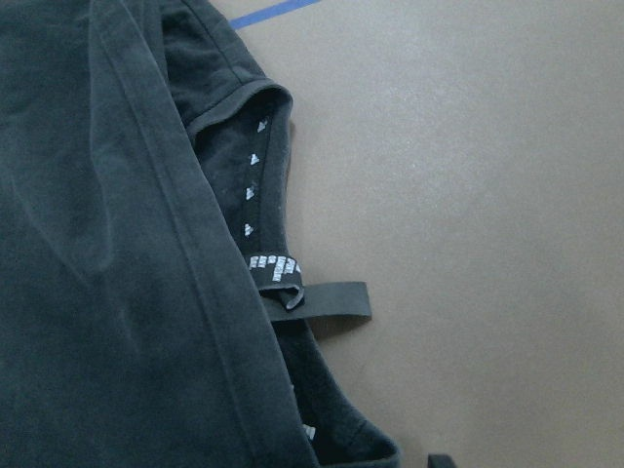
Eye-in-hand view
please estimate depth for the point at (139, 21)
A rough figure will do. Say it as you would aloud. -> two hundred seventy-seven millimetres
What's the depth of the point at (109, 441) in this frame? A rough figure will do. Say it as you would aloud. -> one hundred seventy-nine millimetres
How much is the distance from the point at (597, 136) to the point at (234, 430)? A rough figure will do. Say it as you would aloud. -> two hundred two millimetres
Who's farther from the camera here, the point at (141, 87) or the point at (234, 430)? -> the point at (141, 87)
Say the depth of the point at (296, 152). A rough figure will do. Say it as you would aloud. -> two hundred thirty-six millimetres
